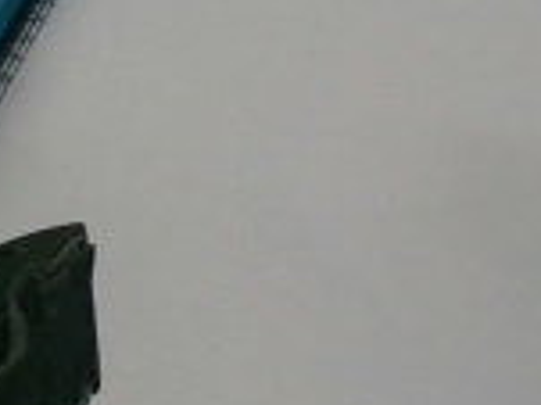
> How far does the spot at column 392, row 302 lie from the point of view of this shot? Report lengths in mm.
218mm.
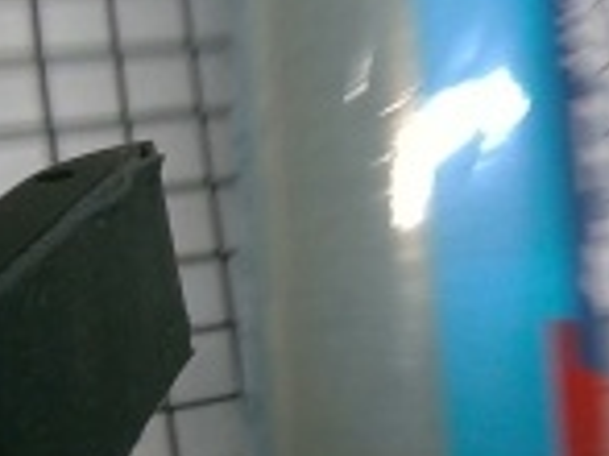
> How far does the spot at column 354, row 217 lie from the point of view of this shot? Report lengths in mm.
166mm.
